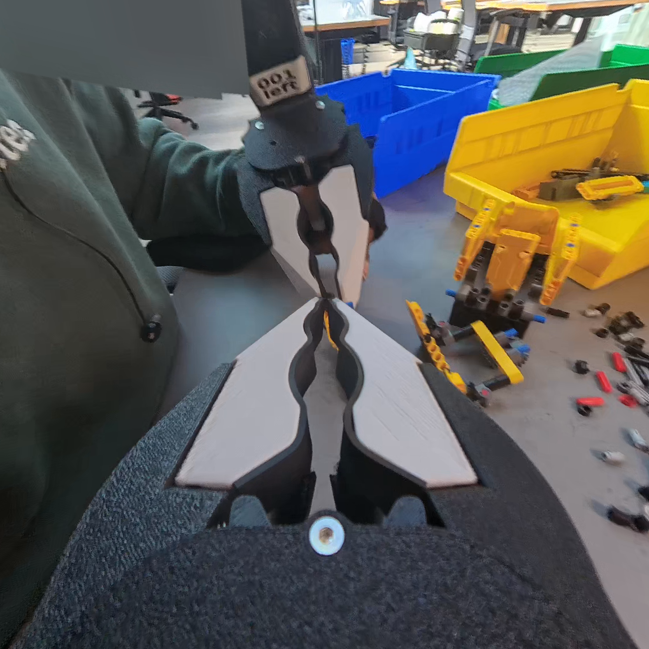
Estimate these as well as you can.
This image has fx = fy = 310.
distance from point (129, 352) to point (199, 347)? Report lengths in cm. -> 6.5 centimeters
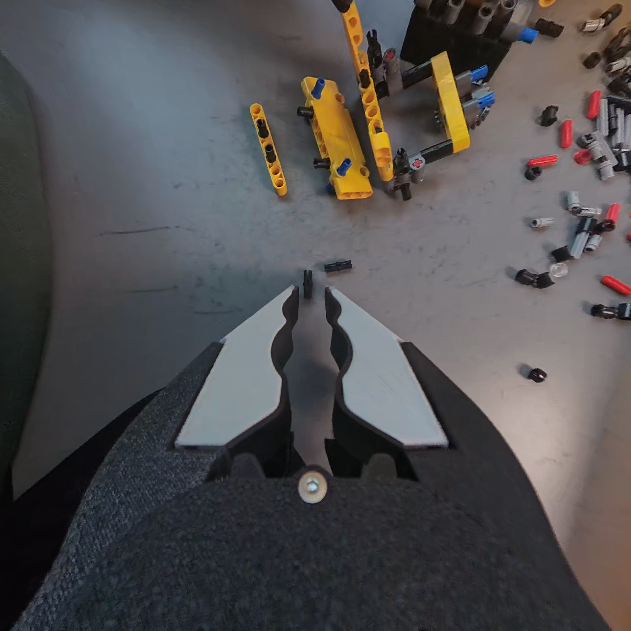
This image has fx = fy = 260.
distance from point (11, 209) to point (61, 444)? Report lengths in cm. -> 14.0 centimeters
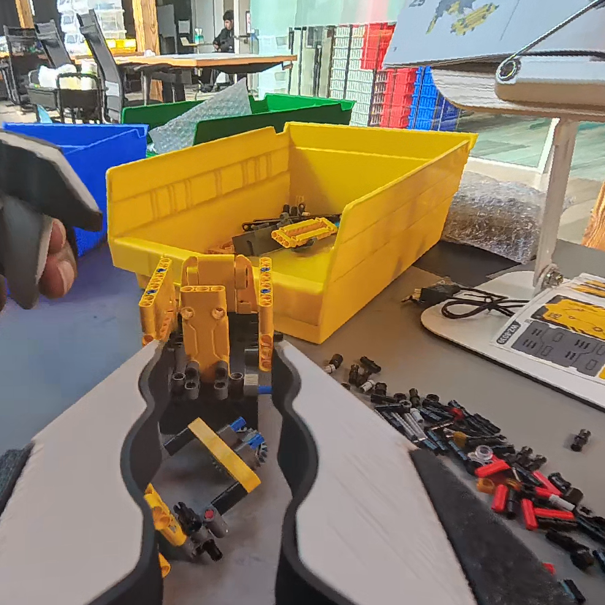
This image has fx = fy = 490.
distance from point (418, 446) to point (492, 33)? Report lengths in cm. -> 25.2 centimeters
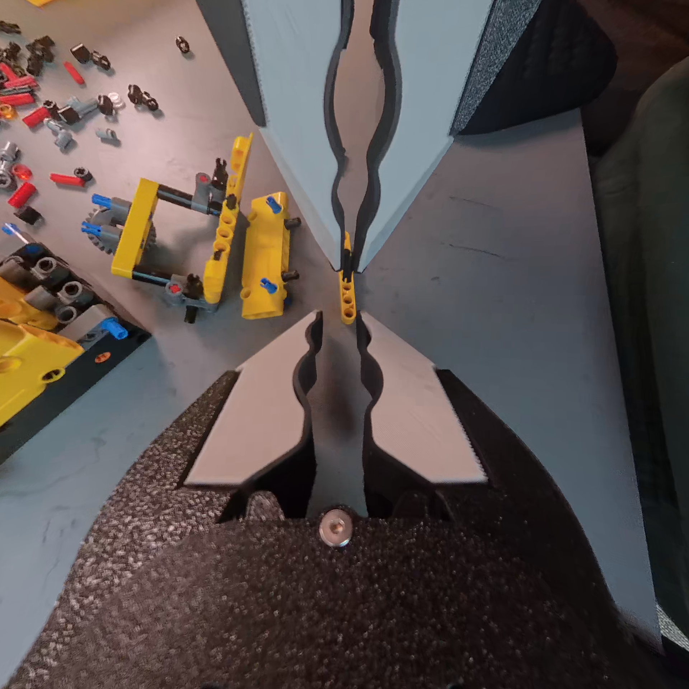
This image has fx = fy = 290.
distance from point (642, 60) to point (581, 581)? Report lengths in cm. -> 240.2 centimeters
